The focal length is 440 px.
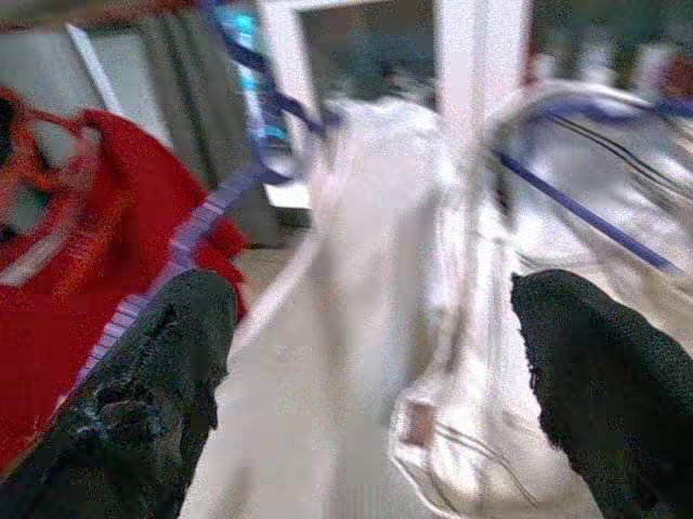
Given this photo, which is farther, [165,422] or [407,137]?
[407,137]

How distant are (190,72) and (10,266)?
0.959m

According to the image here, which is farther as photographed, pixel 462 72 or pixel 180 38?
pixel 180 38

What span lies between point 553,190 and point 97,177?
345 mm

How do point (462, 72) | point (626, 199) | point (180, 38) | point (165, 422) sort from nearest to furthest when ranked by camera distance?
point (165, 422)
point (626, 199)
point (462, 72)
point (180, 38)

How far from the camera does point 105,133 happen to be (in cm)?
37.7

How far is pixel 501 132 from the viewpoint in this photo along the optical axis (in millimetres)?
257

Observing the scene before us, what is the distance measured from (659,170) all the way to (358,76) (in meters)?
0.759

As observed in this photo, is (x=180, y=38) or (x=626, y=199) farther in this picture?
(x=180, y=38)

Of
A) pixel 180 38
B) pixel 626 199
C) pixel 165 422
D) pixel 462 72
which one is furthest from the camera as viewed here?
pixel 180 38

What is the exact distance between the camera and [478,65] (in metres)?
0.671

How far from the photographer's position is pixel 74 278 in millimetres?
302

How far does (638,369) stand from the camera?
6.6 centimetres

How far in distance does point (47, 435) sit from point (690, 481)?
0.277 ft

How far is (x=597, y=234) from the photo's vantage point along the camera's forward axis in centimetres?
27.0

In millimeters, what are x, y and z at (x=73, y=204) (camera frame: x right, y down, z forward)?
(-204, -37, 321)

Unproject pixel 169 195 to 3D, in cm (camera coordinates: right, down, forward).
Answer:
(-18.0, -6.0, 43.9)

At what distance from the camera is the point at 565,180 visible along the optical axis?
0.871 feet

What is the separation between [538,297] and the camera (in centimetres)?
9.2

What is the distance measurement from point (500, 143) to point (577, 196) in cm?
5.8

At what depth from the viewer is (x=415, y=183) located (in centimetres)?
31.2

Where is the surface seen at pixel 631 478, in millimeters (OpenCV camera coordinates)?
(43, 34, 66)

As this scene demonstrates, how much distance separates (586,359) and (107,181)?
1.274 ft
